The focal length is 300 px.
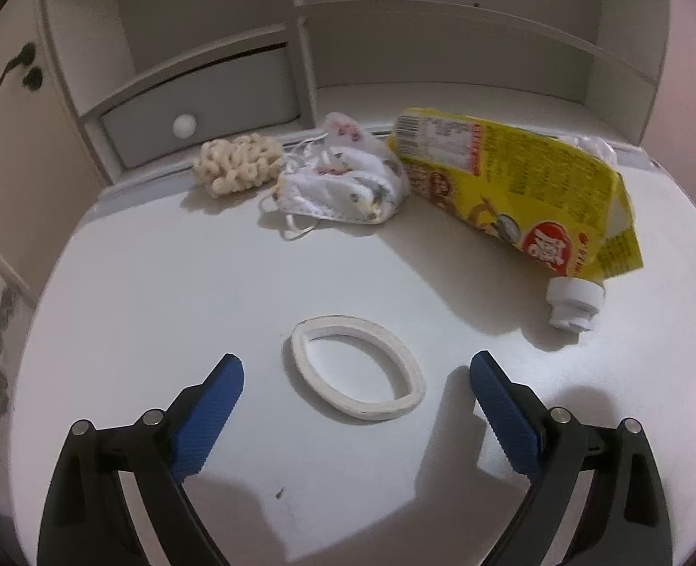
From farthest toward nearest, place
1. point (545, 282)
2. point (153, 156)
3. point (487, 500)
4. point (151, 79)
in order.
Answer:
point (153, 156) > point (151, 79) > point (545, 282) > point (487, 500)

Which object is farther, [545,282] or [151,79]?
[151,79]

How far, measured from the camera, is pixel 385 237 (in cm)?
16.5

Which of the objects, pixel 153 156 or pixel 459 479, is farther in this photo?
pixel 153 156

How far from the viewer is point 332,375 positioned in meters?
0.12

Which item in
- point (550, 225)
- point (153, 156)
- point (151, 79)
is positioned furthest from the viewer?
point (153, 156)

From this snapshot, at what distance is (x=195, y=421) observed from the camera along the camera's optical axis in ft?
0.24

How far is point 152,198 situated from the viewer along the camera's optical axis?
21.9 centimetres

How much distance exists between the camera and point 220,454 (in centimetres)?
10.3

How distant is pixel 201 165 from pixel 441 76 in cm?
34.7

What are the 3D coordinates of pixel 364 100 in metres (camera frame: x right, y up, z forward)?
(0.019, 0.209, 0.291)

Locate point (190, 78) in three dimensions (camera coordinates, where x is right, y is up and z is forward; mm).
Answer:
(-149, 189, 196)

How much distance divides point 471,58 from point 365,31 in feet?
0.51

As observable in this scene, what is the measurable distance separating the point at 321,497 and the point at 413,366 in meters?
0.07

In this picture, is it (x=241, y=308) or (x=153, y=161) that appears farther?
(x=153, y=161)

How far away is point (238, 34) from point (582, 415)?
1.201 ft

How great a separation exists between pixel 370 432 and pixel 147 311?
144mm

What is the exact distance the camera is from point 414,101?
0.934 ft

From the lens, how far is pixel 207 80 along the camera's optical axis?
0.20 meters

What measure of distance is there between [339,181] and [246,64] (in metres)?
0.17

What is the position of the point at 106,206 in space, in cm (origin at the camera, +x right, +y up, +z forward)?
(-26.0, 7.9, 22.9)

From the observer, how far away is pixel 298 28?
170mm

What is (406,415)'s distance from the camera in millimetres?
110
